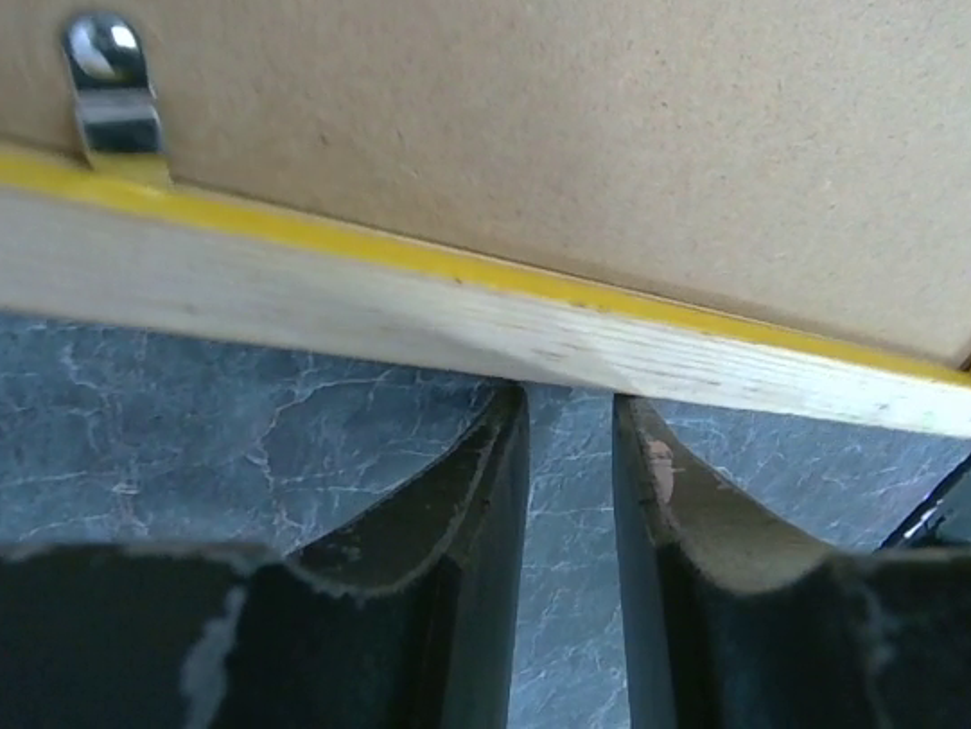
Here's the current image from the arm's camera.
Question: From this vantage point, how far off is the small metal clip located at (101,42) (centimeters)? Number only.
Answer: 8.8

